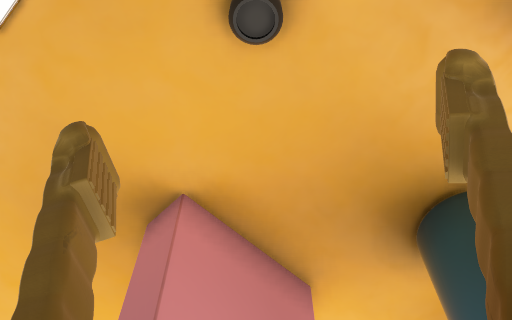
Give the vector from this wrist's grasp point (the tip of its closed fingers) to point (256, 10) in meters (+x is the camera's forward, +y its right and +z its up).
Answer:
(0.104, -0.004, 0.078)

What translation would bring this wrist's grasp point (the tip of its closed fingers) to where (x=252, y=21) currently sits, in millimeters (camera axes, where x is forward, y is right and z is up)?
(108, -6, 72)

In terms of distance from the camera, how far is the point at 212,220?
384 millimetres

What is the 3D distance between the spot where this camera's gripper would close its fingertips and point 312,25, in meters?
0.15

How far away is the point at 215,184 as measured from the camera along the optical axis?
14.71 inches

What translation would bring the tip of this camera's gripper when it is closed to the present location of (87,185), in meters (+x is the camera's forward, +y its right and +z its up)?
(-0.032, -0.057, -0.022)

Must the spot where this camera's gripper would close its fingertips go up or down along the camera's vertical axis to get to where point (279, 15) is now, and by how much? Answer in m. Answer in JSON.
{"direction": "up", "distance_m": 0.074}

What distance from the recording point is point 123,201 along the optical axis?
384mm

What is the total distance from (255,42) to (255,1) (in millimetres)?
24

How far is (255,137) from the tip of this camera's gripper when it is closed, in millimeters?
173

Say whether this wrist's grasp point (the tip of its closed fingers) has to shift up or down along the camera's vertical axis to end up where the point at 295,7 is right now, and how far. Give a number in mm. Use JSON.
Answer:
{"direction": "up", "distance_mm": 85}

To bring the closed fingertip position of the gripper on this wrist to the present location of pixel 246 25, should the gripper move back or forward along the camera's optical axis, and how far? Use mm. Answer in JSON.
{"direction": "forward", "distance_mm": 109}

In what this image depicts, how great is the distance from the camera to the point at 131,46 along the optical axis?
31.1cm

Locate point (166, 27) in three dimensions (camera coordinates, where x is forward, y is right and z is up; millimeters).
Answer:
(304, -60, 88)

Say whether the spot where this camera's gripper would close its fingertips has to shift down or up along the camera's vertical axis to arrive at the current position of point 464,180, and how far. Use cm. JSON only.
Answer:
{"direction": "down", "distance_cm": 2.0}

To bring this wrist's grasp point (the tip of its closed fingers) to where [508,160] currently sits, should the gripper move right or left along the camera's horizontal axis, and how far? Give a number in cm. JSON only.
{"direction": "right", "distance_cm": 5.8}

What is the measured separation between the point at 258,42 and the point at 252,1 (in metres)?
0.03

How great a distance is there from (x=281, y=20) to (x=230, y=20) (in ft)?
0.10

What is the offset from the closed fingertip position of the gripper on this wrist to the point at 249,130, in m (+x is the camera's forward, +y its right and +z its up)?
(0.170, -0.009, 0.008)

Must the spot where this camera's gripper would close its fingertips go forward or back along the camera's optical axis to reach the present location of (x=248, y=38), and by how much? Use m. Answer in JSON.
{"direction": "forward", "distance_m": 0.109}
